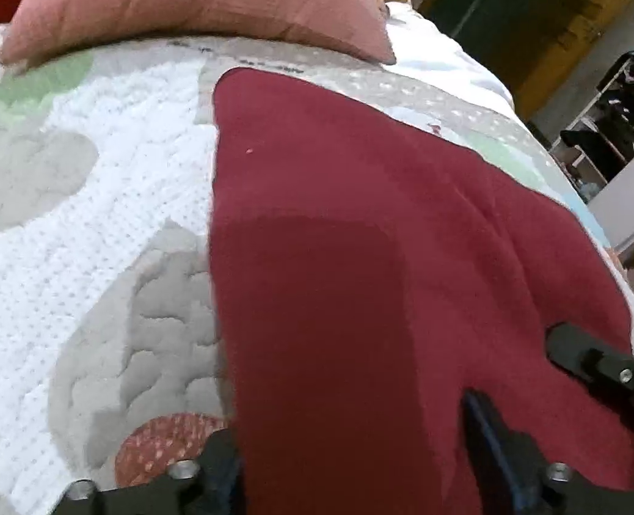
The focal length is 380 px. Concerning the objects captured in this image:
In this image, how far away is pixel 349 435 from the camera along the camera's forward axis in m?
0.087

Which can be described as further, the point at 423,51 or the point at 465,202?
the point at 423,51

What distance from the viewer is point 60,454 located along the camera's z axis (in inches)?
3.70

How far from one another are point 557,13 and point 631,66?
0.792 metres

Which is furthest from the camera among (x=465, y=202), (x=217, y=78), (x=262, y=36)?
(x=262, y=36)

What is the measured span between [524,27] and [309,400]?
118.37 inches

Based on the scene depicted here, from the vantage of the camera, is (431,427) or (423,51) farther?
(423,51)

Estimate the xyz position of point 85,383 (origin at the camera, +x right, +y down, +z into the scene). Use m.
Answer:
(-0.087, 0.042, 0.113)

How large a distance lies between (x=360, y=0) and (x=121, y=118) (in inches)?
11.37

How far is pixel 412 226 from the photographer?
0.428ft

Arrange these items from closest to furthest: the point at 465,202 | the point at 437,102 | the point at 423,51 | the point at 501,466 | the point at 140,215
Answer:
the point at 501,466, the point at 465,202, the point at 140,215, the point at 437,102, the point at 423,51

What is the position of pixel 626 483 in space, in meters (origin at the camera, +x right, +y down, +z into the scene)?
(0.131, 0.094, 0.097)

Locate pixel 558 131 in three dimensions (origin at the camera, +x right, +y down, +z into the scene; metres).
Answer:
(1.497, -0.870, 1.960)

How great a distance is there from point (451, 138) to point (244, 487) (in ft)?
1.136

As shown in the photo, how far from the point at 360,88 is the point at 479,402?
31.9cm

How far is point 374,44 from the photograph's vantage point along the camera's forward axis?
382mm

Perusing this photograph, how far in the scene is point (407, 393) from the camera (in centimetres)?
9.6

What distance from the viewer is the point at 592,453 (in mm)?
107

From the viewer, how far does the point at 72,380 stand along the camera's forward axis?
11.2 cm

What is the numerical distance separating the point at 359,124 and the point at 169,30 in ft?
0.803

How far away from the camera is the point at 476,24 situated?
237.7 centimetres

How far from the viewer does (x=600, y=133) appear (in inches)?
60.66

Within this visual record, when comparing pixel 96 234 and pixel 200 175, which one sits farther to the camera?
pixel 200 175
